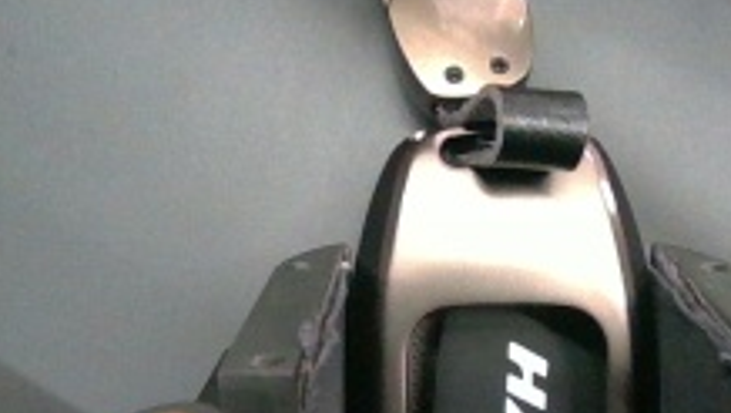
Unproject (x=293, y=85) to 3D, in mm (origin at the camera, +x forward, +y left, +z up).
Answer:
(123, 11, 20)

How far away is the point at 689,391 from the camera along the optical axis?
0.077 metres

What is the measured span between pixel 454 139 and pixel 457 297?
20 millimetres

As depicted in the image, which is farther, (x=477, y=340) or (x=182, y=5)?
(x=182, y=5)

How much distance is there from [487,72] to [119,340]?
0.071m

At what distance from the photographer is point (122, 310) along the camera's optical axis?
4.64 inches

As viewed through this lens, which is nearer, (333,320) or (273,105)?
(333,320)

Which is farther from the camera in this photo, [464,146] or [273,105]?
[273,105]

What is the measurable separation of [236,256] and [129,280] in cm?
1.7

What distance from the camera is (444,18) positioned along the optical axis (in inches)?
4.66

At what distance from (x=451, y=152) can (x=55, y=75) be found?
72 mm

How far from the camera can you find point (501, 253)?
87 mm

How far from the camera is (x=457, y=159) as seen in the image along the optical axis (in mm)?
91

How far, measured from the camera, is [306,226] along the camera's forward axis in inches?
4.65

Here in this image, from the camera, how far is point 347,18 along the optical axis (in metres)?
0.124

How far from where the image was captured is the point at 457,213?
8.9 centimetres

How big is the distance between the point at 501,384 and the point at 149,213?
66 mm

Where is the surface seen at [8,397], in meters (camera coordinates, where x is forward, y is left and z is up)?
(0.117, 0.055, -0.030)

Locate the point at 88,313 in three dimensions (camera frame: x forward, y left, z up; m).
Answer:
(0.118, 0.043, -0.017)

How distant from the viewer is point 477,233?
0.088m

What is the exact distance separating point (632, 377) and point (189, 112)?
80 millimetres
